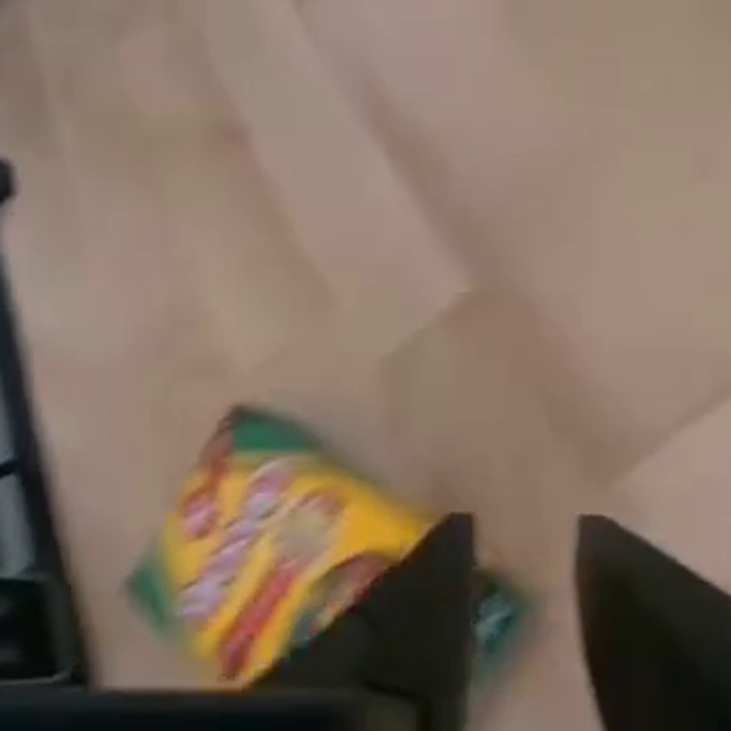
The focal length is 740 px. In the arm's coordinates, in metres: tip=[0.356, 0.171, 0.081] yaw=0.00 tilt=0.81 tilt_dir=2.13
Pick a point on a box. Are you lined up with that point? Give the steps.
Box: pixel (279, 549)
Where the gripper would land if it went straight down: (684, 584)
Error right in the image: about -0.107 m
Error up in the image: about 0.011 m
Image right, in the arm's axes = (cos(yaw), sin(yaw)) = (cos(0.00), sin(0.00)) = (1.000, 0.000)
Image up, in the arm's axes = (-sin(yaw), cos(yaw)) = (0.000, 1.000)
Move = error right * image right + error up * image up = -0.107 * (1.000, 0.000) + 0.011 * (0.000, 1.000) = (-0.107, 0.011) m
Target = tip + move = (0.356, 0.171) + (-0.107, 0.011) = (0.249, 0.182) m
Length of the move = sqrt((-0.107)^2 + 0.011^2) = 0.108 m
Lined up (within 0.02 m)? 0.108 >= 0.02, so no
